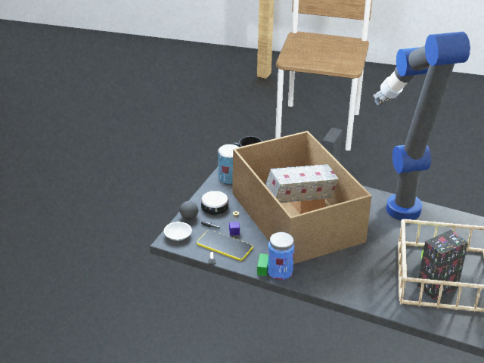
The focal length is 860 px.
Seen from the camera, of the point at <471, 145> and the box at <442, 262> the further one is the point at <471, 145>.
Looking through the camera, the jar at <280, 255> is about 7.7 ft away.
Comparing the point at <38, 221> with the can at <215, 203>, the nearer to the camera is the can at <215, 203>.
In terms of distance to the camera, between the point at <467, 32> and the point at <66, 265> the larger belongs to the point at <467, 32>.
